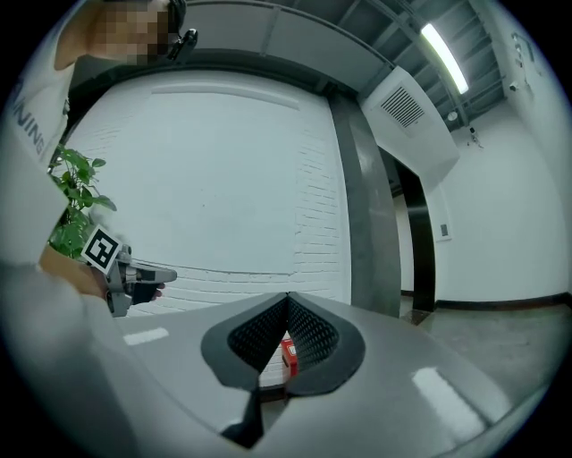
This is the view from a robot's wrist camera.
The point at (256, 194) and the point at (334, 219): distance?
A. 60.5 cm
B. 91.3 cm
A
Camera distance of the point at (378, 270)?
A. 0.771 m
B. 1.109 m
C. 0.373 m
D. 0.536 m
A
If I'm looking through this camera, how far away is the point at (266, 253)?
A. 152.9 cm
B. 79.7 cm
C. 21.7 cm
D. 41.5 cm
B
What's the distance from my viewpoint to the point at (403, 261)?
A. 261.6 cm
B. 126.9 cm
A
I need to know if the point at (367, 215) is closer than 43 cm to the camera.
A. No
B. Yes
A
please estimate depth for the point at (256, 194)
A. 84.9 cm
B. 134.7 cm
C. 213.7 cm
A
